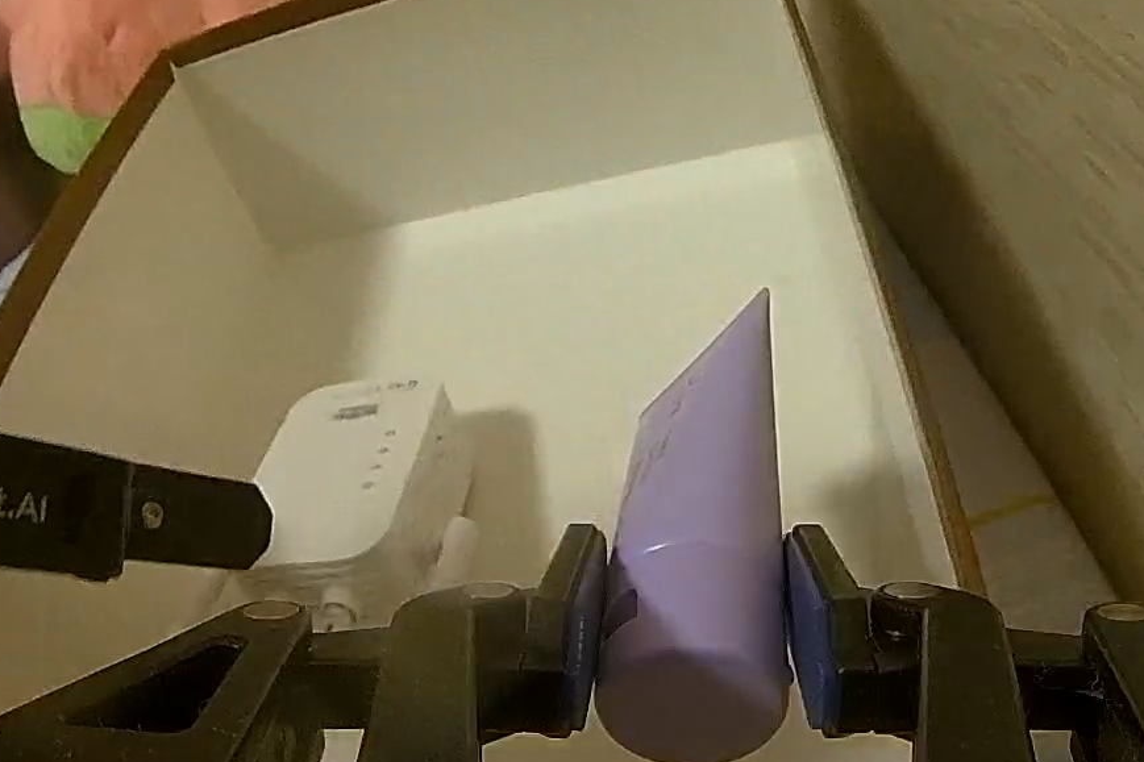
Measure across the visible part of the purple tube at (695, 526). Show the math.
True size ≈ 2.3 cm
Edge pixels: (616, 518), (782, 535)
Apparent size = √((782 - 616)² + (535 - 518)²) = 167 px
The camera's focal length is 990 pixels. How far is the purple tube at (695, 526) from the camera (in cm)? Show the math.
Depth = focal length · true size / apparent size = 990 · 2.3 / 167 = 13.6 cm
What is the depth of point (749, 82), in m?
0.389
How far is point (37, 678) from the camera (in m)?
0.216
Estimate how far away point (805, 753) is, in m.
0.221
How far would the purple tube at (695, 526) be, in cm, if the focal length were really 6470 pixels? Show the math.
Depth = focal length · true size / apparent size = 6470 · 2.3 / 167 = 89.1 cm
